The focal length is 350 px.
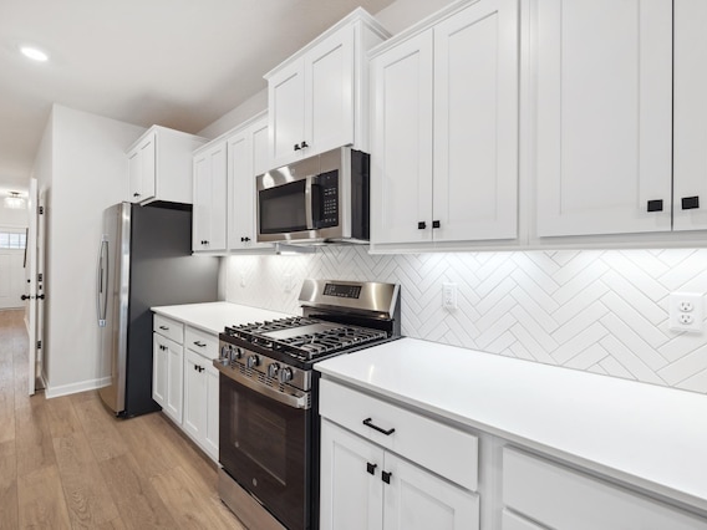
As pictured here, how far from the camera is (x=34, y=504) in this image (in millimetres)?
2001

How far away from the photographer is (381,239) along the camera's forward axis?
5.64 ft

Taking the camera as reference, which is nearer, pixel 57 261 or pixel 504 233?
pixel 504 233

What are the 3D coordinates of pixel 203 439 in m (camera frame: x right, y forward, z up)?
(-0.98, 2.35, -1.15)

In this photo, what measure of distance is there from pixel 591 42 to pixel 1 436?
431 centimetres

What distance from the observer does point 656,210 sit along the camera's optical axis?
0.97 metres

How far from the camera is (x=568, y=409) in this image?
1.04 meters

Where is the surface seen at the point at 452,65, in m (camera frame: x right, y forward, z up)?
(0.40, 1.43, 0.81)

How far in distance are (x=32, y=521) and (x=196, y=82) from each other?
313 cm

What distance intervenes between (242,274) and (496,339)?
8.14 ft

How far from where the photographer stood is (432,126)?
1.50 m

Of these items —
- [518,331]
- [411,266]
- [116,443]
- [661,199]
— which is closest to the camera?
[661,199]

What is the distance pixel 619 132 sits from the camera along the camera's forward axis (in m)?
1.05

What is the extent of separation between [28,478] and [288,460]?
1.93 metres

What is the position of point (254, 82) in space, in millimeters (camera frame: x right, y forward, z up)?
(-843, 3045, 1557)

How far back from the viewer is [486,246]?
136 centimetres

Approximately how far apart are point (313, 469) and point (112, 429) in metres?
2.28

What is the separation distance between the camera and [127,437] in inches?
108

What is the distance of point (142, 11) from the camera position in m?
2.19

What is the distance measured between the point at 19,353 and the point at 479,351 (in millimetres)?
6371

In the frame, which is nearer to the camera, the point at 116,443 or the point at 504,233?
the point at 504,233

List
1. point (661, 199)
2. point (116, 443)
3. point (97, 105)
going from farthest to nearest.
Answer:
point (97, 105) → point (116, 443) → point (661, 199)

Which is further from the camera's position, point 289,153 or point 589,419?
point 289,153
